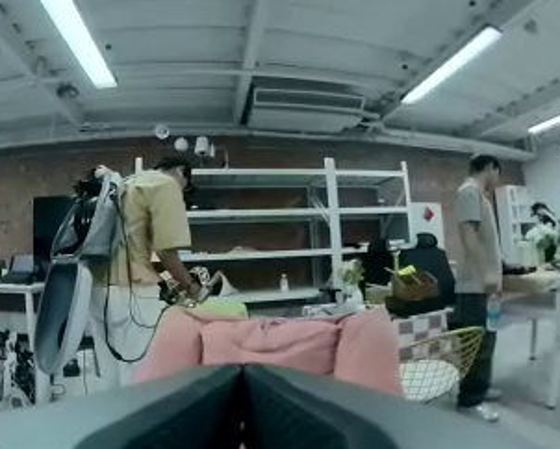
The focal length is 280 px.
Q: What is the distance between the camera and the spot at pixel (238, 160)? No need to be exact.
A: Approximately 3.2 meters.
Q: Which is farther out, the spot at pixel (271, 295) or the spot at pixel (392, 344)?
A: The spot at pixel (271, 295).
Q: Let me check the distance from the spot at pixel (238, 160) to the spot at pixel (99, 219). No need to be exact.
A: Approximately 2.4 meters.
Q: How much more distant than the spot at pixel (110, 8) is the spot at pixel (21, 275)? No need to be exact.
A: Approximately 0.7 meters.
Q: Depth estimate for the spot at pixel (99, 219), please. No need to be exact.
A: Approximately 0.9 meters.
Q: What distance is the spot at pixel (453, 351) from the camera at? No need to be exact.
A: Approximately 1.2 meters.
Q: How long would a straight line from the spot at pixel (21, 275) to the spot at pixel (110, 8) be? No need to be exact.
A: Approximately 2.7 meters.
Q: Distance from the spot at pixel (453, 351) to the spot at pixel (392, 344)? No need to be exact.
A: Approximately 0.9 meters.
